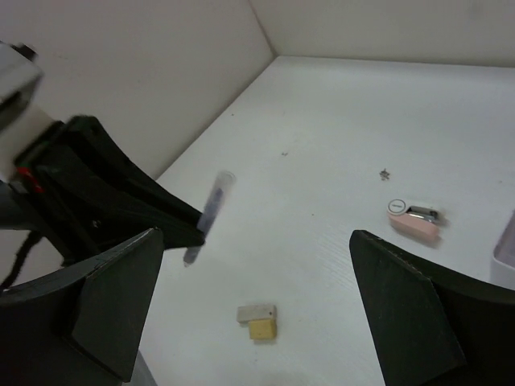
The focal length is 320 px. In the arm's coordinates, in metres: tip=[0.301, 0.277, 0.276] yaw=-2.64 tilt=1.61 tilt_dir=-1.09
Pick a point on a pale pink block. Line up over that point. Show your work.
Pale pink block: pixel (422, 229)
Spot straight below the gripper: (372, 373)
Offset right in the image ~ 0.096 m
Offset up in the image ~ 0.138 m
Image right, in the arm's axes = (cos(yaw), sin(yaw)) = (cos(-2.64), sin(-2.64)) = (-0.877, -0.481)
Image up, in the arm's axes = (-sin(yaw), cos(yaw)) = (0.481, -0.877)
Move = offset right * image right + offset up * image up = 0.096 * (-0.877, -0.481) + 0.138 * (0.481, -0.877) = (-0.018, -0.167) m
Goal = tip + move = (0.301, 0.277) + (-0.018, -0.167) = (0.283, 0.110) m
Length of the move = sqrt((-0.018)**2 + (-0.167)**2) = 0.168 m
Already lined up (within 0.02 m)? 0.168 >= 0.02, so no
